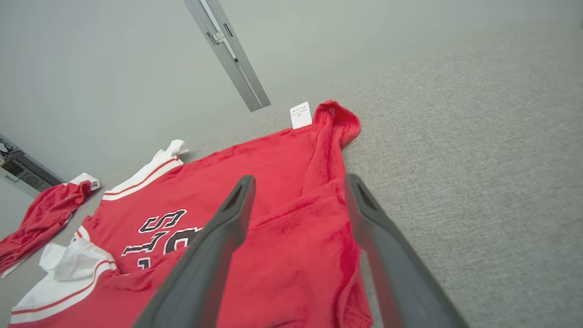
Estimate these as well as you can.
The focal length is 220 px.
### I need the actual distance from point x=44, y=107 to point x=465, y=154, not the on-screen one. Use cm. Digits only.
118

### How far from point x=452, y=216 is point x=159, y=254? Use cm. Digits only.
27

### How far does the camera sit from point x=159, y=254? Use cm. Digits only.
23

### distance camera point x=465, y=154
Use cm. Digits only.
18

